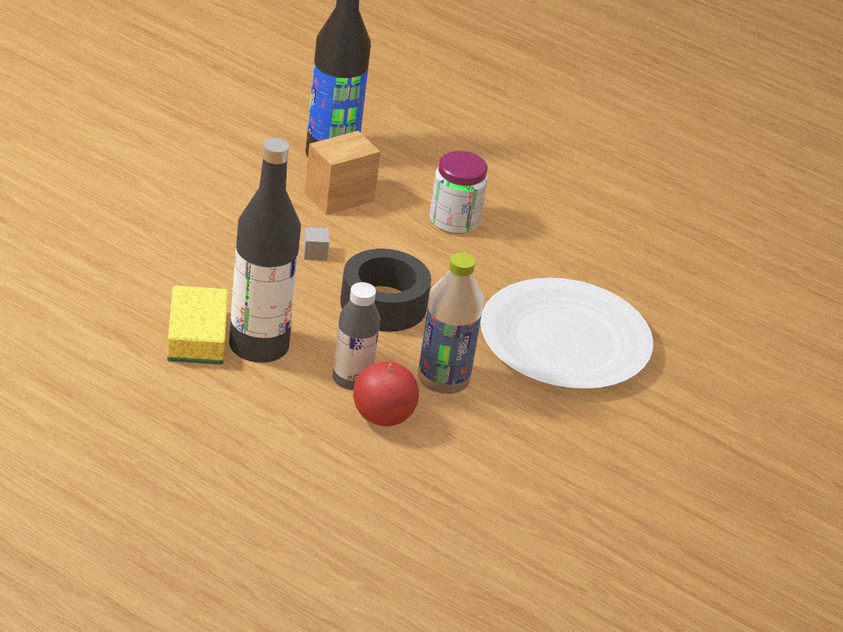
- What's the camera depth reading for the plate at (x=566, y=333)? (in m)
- The camera sees the plate at (x=566, y=333) at a depth of 2.61 m.
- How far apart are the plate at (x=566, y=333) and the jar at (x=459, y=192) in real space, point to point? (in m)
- The straight-line distance between the plate at (x=566, y=333) and the jar at (x=459, y=192) is 0.25 m.
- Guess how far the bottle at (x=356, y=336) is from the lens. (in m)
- From where the picture was taken, the bottle at (x=356, y=336) is about 2.42 m away.
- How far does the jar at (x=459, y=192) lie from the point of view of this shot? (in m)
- The jar at (x=459, y=192) is at a depth of 2.71 m.
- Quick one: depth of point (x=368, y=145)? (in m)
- The distance from the camera to point (x=368, y=145) comes out to 2.76 m.
